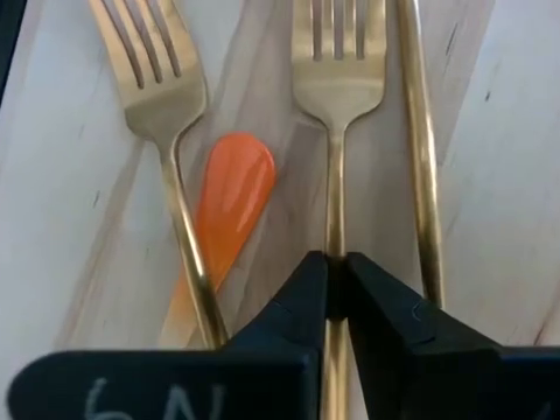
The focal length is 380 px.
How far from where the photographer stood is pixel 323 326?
0.07 metres

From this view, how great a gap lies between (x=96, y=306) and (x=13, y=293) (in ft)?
0.10

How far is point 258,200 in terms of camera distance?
110 millimetres

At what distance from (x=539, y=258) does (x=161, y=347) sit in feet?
0.38

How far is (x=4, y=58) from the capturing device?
13.1 centimetres

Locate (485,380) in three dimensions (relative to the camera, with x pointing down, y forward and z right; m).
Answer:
(0.018, 0.039, 0.022)

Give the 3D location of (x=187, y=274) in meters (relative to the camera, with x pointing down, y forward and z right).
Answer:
(0.019, 0.115, -0.027)

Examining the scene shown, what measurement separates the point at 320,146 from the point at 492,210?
2.02 inches

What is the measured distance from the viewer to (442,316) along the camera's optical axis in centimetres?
6.8

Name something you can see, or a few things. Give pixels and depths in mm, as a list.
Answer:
- thin gold handle (417,152): 103 mm
- all-gold metal fork (336,70): 105 mm
- pale wooden counter (543,141): 98 mm

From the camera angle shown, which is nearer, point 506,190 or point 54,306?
point 506,190

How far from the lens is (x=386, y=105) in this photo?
105 mm

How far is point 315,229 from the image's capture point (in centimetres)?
11.0

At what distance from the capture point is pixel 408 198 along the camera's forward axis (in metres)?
0.10

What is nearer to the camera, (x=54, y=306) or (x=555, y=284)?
(x=555, y=284)

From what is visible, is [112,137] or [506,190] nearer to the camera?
[506,190]

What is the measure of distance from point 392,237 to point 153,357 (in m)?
0.08

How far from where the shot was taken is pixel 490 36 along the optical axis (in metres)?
0.10
